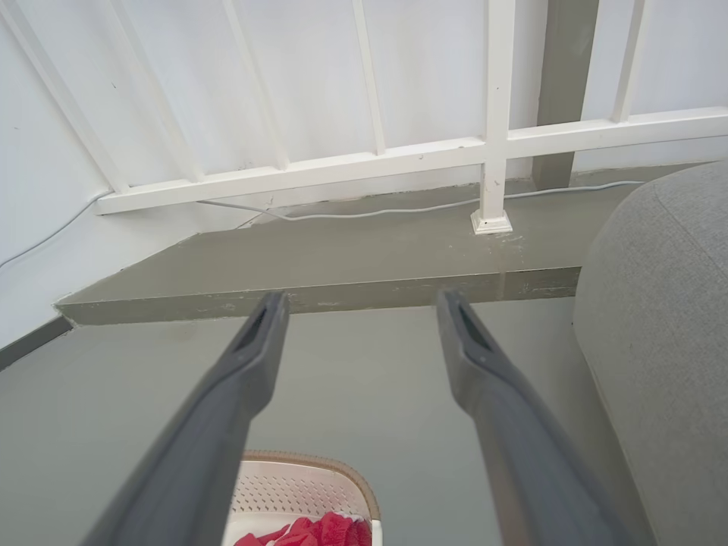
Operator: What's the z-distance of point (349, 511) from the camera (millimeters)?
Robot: 436
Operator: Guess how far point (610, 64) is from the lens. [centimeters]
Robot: 73.6
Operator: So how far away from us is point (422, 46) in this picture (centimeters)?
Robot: 75.7
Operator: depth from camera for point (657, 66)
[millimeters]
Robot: 676
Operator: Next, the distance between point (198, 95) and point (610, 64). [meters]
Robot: 0.879
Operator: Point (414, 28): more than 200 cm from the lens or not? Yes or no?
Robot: No.
